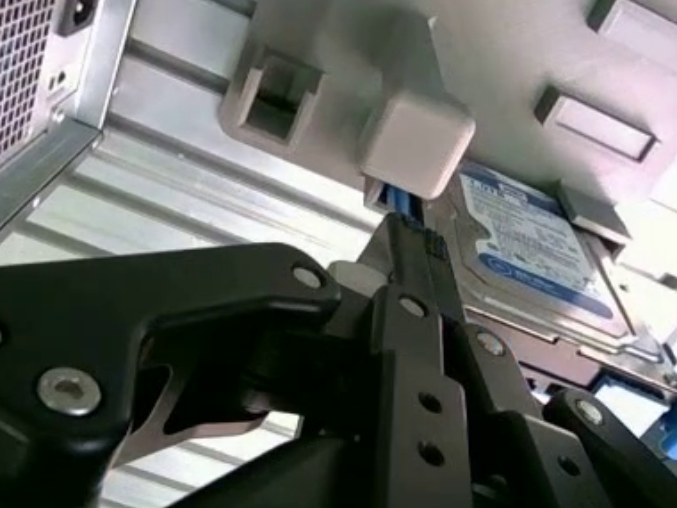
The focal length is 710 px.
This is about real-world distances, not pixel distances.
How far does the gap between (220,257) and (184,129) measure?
0.887 feet

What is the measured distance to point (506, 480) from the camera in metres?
0.095

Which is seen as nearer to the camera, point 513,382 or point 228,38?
point 513,382

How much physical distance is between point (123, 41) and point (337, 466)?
0.300m

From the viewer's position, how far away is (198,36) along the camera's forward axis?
344 mm

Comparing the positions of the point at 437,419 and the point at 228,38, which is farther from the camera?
the point at 228,38

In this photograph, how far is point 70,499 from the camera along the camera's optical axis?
7.3cm

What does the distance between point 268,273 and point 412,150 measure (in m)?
0.111

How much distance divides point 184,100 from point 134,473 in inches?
10.59

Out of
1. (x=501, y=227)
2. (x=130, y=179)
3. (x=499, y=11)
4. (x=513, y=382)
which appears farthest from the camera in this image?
(x=130, y=179)

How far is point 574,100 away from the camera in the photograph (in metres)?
0.332

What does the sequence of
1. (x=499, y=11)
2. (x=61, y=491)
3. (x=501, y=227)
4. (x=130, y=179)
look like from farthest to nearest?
(x=130, y=179)
(x=499, y=11)
(x=501, y=227)
(x=61, y=491)

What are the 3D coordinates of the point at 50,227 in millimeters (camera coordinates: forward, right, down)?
(397, -160, -15)

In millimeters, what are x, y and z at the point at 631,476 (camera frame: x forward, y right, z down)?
(104, 45, 34)

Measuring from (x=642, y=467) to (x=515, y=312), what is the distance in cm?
12.7

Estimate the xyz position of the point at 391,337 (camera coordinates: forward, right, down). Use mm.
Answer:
(107, 8, 13)

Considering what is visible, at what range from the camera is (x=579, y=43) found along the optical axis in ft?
1.076

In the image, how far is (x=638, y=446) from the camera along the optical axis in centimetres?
11.3

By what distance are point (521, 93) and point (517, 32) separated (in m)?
0.028

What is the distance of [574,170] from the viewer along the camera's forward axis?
14.00 inches

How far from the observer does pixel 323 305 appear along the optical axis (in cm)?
11.2

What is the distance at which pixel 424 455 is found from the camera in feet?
0.280

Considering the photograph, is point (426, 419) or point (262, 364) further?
point (262, 364)
